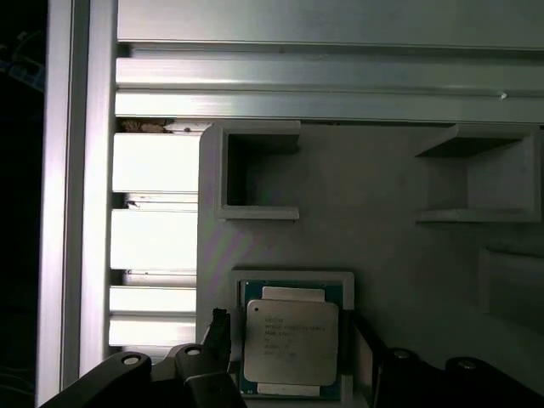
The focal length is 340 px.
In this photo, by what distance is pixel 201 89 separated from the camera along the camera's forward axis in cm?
17.7

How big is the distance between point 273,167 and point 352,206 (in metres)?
0.044

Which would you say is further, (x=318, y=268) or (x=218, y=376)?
(x=318, y=268)

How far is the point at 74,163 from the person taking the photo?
0.176 m

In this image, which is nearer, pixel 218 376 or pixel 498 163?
pixel 218 376

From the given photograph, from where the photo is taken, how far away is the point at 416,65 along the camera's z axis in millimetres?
176

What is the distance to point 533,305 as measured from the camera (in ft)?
0.446

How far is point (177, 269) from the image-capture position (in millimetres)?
174

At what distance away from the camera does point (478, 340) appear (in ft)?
0.543

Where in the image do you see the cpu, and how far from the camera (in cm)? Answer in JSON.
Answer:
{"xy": [291, 340], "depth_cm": 15.0}

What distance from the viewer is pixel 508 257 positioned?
0.151 meters

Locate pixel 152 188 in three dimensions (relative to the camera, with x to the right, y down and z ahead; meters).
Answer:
(-0.061, -0.011, 0.174)

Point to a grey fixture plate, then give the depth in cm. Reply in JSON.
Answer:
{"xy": [382, 195], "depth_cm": 16.7}

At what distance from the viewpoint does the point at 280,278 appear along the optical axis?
0.155 m

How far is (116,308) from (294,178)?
0.374 ft

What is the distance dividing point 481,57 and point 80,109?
214mm

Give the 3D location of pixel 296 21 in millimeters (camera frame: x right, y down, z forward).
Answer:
(14, -99, 176)

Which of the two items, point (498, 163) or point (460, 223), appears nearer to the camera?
point (498, 163)

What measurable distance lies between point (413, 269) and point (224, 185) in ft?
0.339
